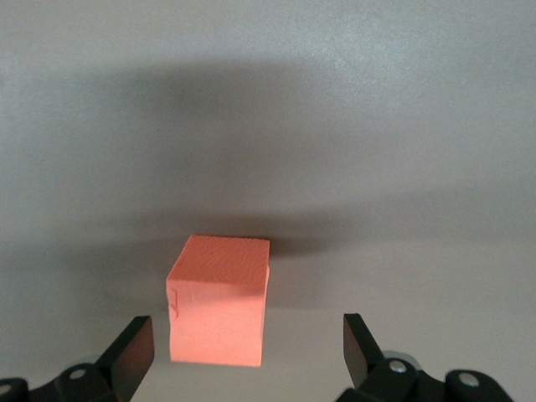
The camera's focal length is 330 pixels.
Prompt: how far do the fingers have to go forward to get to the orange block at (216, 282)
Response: 3.9 centimetres.

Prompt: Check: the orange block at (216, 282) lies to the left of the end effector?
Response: yep

